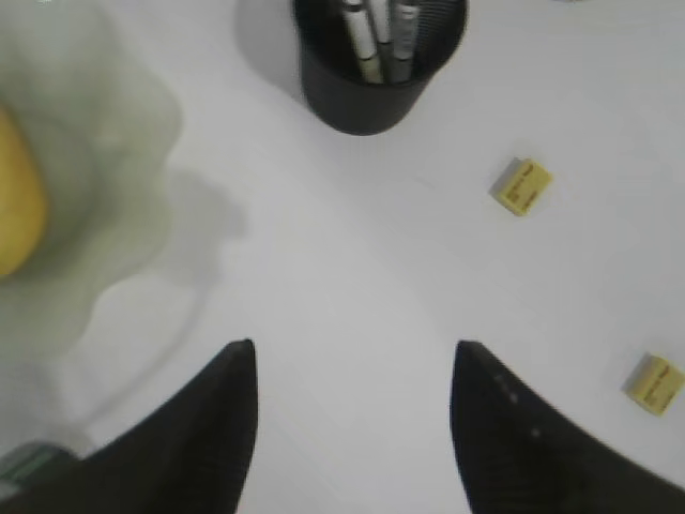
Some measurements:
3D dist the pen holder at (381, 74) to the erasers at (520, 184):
12 cm
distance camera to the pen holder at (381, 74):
31 cm
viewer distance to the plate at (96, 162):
33 cm
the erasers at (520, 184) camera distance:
34 cm
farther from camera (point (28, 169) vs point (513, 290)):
point (513, 290)
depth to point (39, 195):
30 cm
